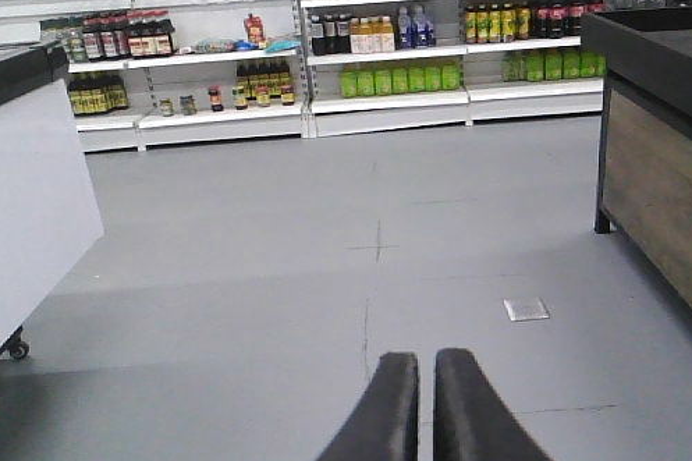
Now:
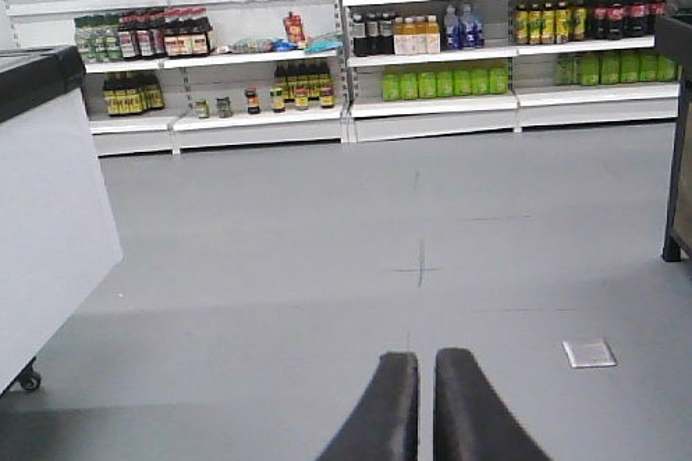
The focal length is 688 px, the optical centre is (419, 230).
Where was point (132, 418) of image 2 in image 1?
[117, 377]
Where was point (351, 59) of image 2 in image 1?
[310, 58]
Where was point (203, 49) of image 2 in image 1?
[167, 49]
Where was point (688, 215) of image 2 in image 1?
[613, 188]
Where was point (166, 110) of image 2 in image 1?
[130, 109]
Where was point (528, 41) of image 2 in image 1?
[476, 40]
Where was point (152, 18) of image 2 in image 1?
[116, 21]
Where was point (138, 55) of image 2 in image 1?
[103, 55]
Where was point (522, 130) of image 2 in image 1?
[473, 123]
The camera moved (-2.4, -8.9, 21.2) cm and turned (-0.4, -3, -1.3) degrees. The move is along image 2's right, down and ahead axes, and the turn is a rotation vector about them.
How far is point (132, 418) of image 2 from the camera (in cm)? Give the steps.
Same point in image 1: (117, 377)
Lens distortion: small
Without the rotation = (117, 377) rotated by (0.4, 3, 1.3) degrees = (156, 363)
Parallax in y = 363 - 418 = -55 px
Pixels from centre = 363 - 230 = 133 px
Depth = (focal length * move down - pixels from centre * move ahead) / parallax = (688 * (-8.9) - 133 * 21.2) / (-55) = (-6123.2 - 2819.6) / (-55) = -8942.8 / (-55) = 162.6 cm
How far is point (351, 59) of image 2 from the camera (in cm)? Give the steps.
Same point in image 1: (310, 58)
Lens distortion: small
Without the rotation = (310, 58) rotated by (0.4, 3, 1.3) degrees = (350, 52)
Parallax in y = 52 - 59 = -7 px, too small to triangulate
Estimated depth ~ 367.1 cm
